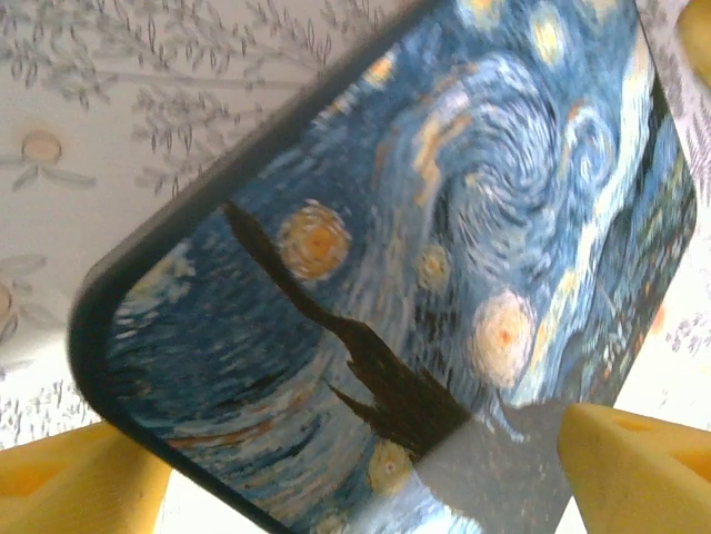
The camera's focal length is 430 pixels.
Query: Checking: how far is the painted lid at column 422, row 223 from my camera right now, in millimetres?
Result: About 88 mm.
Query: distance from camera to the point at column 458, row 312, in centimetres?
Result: Close to 9.5 cm.
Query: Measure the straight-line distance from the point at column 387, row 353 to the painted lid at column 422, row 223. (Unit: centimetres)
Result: Best guess: 2.7 cm.
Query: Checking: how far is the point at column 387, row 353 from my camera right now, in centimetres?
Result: 8.6 cm.
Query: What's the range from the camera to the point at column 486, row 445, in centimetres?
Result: Somewhere near 10.3 cm.
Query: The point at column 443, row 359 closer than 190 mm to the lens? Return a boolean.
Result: True
